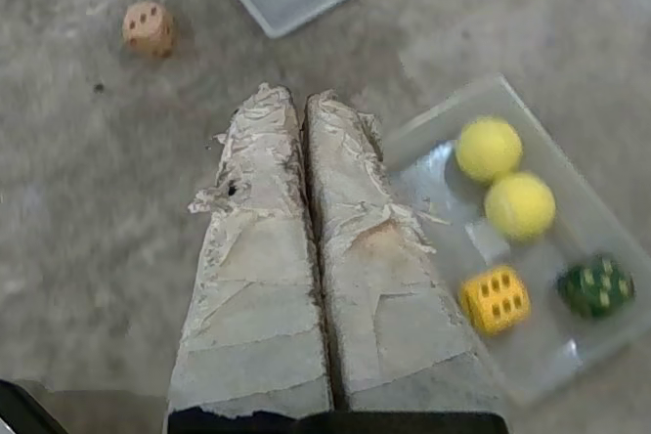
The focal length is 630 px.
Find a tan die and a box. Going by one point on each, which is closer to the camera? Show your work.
Tan die: at (149, 28), depth ≈ 73.3 cm
Box: at (632, 329), depth ≈ 58.9 cm
Compare the depths: 58.9 < 73.3
Closer to the camera: box
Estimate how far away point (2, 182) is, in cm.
73.5
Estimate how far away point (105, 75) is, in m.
0.774
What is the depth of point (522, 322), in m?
0.629
